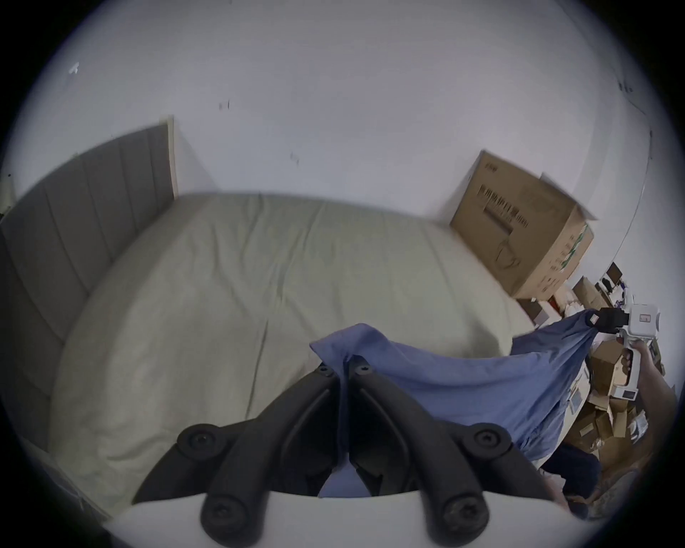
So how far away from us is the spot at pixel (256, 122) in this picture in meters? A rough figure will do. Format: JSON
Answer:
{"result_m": 0.63}
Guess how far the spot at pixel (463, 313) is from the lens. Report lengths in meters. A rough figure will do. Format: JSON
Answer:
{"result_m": 0.53}
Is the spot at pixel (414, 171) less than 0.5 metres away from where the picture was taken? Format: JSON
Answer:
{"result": false}
